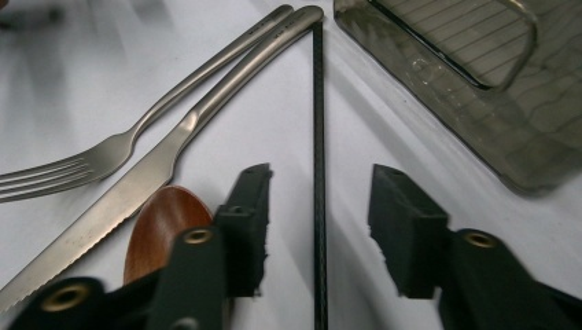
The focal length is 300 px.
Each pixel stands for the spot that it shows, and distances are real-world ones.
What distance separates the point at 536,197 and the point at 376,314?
0.079m

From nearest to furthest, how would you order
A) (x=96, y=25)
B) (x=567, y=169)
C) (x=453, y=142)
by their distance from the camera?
1. (x=567, y=169)
2. (x=453, y=142)
3. (x=96, y=25)

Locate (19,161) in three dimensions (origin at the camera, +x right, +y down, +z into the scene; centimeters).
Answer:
(-15.3, -0.2, 16.8)

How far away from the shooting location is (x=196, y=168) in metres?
0.148

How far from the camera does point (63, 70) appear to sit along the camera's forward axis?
205 mm

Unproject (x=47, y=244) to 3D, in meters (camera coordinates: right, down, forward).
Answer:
(-0.114, 0.037, 0.138)

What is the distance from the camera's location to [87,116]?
0.179m

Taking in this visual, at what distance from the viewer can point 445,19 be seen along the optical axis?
0.110m

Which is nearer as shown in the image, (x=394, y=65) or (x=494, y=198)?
(x=494, y=198)

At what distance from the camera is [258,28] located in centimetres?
19.2

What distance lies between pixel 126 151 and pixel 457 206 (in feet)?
0.526

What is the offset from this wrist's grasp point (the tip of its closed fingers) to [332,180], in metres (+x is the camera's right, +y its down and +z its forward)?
(0.010, 0.000, 0.022)

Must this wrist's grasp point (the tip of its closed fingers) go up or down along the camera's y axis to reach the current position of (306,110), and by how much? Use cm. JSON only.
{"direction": "up", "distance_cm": 3.5}

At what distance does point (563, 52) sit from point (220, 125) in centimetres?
13.7

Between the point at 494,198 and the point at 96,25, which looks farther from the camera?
the point at 96,25

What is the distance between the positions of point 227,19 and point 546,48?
7.20 inches

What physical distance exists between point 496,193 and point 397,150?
4.2 cm

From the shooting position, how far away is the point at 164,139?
0.155 meters

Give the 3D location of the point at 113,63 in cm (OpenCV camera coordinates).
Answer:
(-12.0, -6.9, 20.1)

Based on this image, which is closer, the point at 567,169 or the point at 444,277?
the point at 444,277

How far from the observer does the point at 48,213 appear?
147mm

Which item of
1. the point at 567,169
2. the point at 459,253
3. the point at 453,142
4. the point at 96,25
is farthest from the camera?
the point at 96,25

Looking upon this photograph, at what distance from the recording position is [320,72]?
16.5 centimetres

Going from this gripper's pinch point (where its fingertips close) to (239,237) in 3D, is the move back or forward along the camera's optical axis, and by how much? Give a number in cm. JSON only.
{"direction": "back", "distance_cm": 4.3}

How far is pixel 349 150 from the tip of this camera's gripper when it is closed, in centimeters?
3.6

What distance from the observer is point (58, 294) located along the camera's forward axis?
0.054 metres

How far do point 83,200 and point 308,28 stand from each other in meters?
0.157
